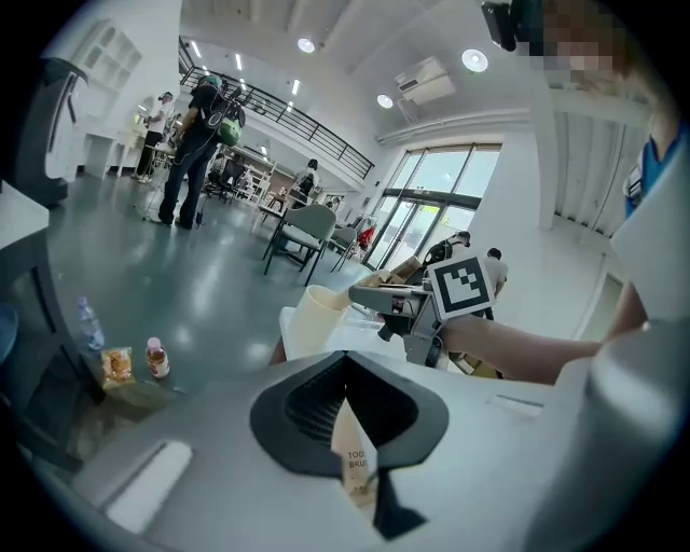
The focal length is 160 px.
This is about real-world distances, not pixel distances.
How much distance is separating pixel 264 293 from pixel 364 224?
4160 mm

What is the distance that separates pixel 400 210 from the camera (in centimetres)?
456.5

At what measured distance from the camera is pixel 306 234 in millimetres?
1744

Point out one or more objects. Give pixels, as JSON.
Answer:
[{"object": "wrapped toothbrush", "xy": [355, 464]}]

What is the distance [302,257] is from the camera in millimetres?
2439

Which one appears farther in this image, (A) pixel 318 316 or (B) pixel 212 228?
(B) pixel 212 228

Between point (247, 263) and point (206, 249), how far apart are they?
16.19 inches

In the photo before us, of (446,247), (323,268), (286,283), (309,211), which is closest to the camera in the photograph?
(309,211)

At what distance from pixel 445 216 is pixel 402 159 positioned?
3.240 metres

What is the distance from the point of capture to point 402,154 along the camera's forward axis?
4.953 meters

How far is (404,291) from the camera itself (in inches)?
8.12

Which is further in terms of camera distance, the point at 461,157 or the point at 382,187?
the point at 382,187

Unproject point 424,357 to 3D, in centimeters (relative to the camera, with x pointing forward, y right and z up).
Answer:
(19.1, 11.0, -11.8)

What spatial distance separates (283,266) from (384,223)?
3.946m

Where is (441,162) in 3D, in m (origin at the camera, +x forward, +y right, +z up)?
(3.734, 2.819, 3.101)

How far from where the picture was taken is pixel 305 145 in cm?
460.9

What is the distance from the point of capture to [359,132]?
202.19 inches

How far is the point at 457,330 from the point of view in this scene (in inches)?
7.02
